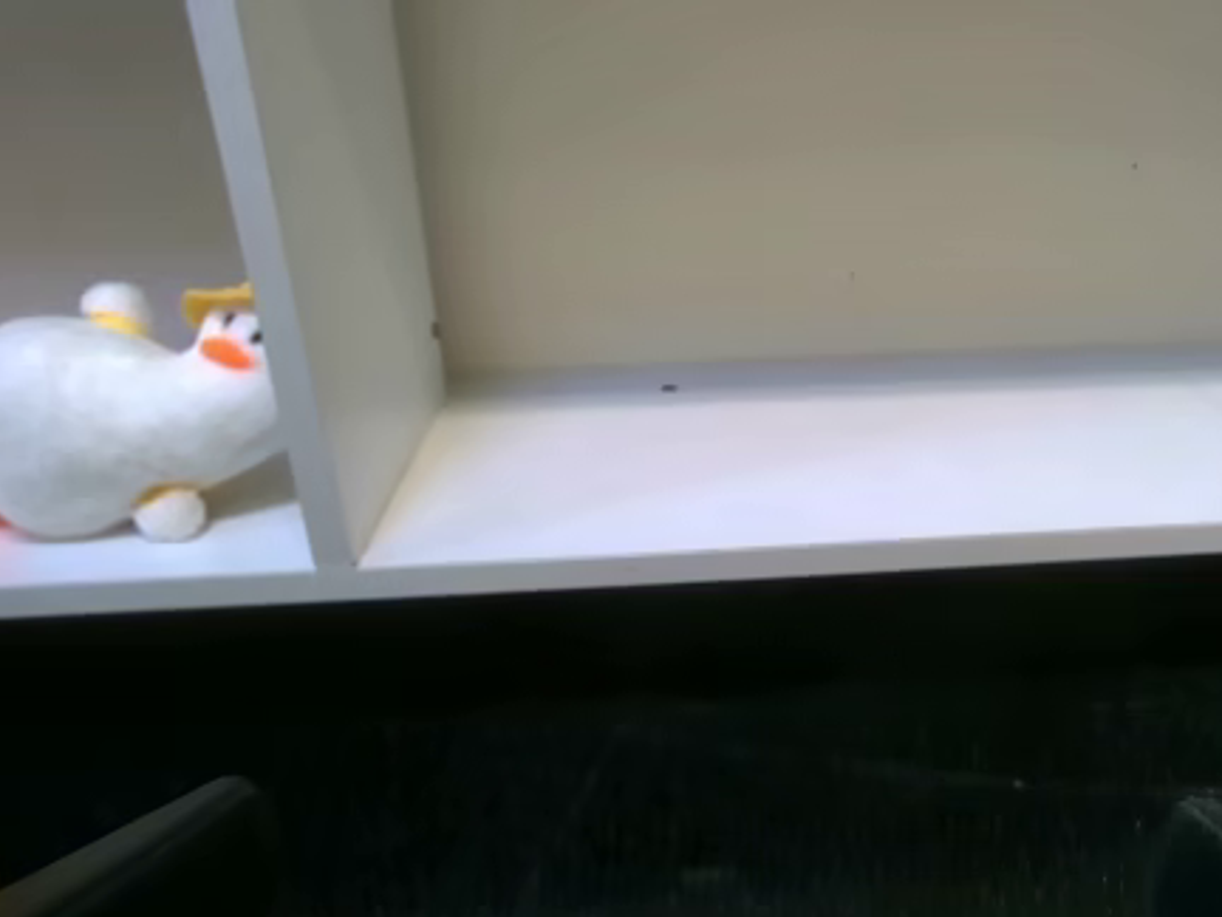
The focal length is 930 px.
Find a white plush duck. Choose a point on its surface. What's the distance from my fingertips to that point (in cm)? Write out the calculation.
Where the fingertips would meet: pixel (716, 803), depth ≈ 9.9 cm
White plush duck: pixel (111, 425), depth ≈ 30.2 cm
Forward = object depth - fingertip depth = 30.2 - 9.9 = 20.3 cm
Right of the fingertips ≈ -19.8 cm
Down from the fingertips ≈ -6.1 cm
Straight-line distance = √(forward² + right² + down²) = √(20.3² + (-19.8)² + (-6.1)²) = 29.0 cm
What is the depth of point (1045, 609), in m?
0.438
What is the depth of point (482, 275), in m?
0.454
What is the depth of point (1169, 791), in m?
0.333
